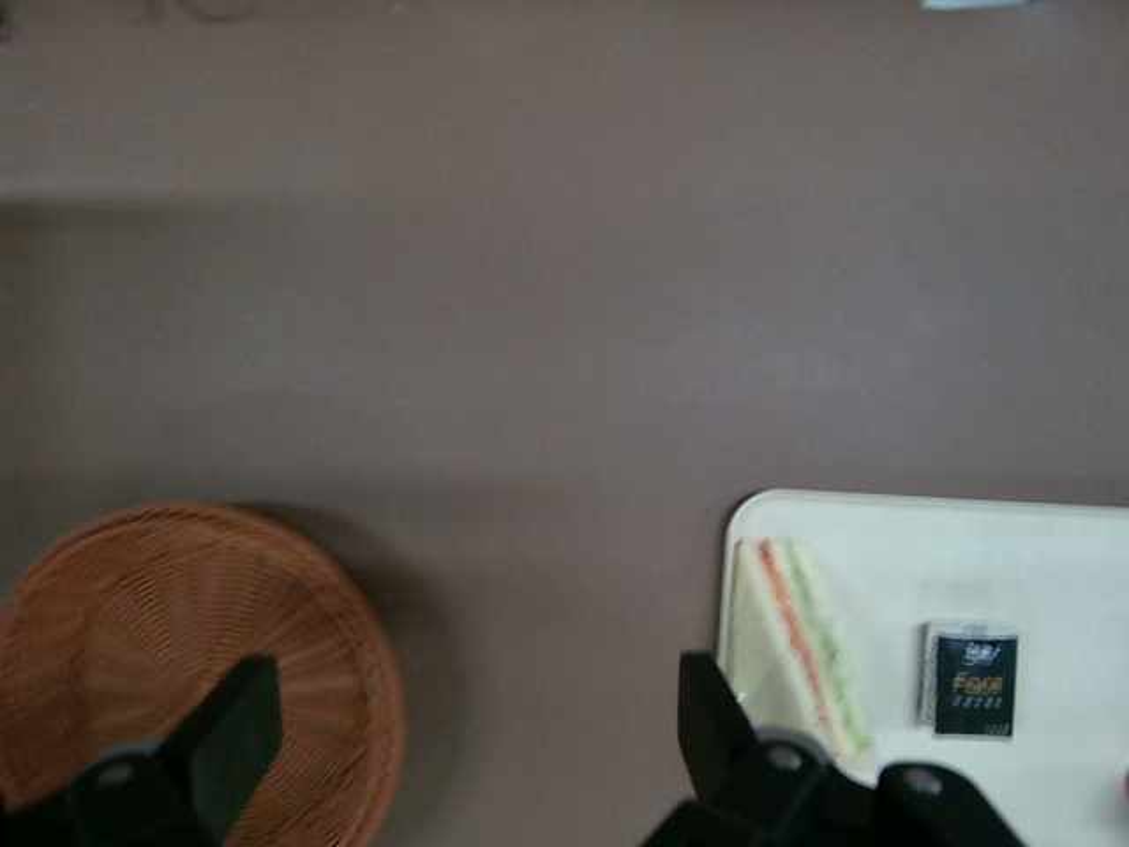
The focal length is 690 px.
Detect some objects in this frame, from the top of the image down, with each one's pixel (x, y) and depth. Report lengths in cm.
- white tray: [891, 565]; 48.4 cm
- brown wicker basket: [126, 623]; 49.4 cm
- sandwich: [789, 667]; 41.9 cm
- small black box: [969, 678]; 45.8 cm

